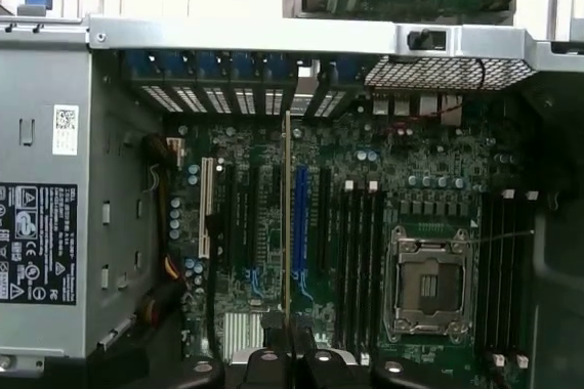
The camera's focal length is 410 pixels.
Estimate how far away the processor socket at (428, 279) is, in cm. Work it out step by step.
Real size ≈ 8.4 cm
Endpoints: (427, 334), (430, 239)
Size in the image = √((430 - 427)² + (334 - 239)²) = 95 px
Depth = focal length × real size / size in the image = 410 × 8.4 / 95 = 36.3 cm
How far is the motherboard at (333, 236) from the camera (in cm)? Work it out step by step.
Real size ≈ 31.8 cm
Endpoints: (168, 227), (529, 247)
Size in the image = √((529 - 168)² + (247 - 227)²) = 362 px
Depth = focal length × real size / size in the image = 410 × 31.8 / 362 = 36.0 cm
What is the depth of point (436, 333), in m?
0.351
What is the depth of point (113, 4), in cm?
36.9
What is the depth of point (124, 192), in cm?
26.8
